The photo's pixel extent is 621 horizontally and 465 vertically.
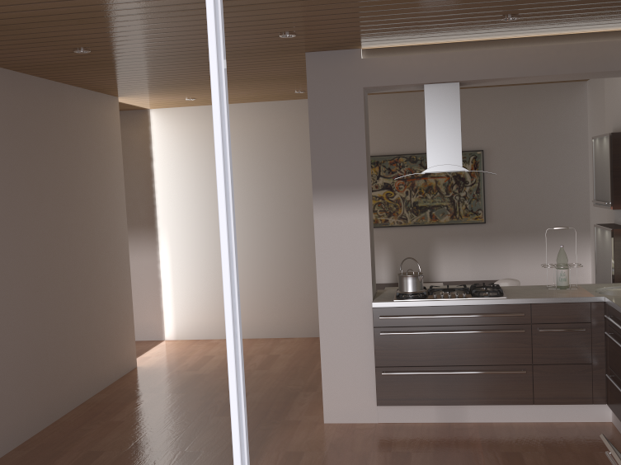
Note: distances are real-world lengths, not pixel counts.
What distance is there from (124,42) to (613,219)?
13.9ft

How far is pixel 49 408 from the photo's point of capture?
5.73 m

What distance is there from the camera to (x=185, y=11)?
12.5 ft

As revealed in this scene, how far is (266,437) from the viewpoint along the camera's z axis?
517 cm

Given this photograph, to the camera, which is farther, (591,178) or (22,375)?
(591,178)

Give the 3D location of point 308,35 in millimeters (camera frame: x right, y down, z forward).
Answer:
(-10, -1236, 4582)

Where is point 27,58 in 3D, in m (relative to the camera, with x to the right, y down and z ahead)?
(-1.90, -1.17, 4.97)

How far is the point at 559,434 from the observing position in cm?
489

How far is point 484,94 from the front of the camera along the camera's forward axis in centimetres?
788

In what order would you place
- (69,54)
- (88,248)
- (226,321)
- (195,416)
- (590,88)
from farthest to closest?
(590,88)
(88,248)
(195,416)
(69,54)
(226,321)

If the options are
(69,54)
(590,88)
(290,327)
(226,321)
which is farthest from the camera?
(290,327)

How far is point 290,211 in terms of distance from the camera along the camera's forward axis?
830cm

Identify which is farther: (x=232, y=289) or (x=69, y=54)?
(x=69, y=54)

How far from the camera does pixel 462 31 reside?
4.70m

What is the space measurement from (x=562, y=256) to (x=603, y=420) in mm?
1187

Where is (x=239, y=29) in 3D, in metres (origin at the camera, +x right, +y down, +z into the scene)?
(-0.42, -1.20, 4.32)

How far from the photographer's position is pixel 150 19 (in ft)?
13.0

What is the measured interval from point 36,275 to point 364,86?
2.85m

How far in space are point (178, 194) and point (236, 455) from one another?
6.79 meters

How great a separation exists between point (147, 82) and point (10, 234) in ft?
5.94

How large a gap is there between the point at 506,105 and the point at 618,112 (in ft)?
6.55

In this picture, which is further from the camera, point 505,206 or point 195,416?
point 505,206

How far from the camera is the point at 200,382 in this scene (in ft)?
22.1
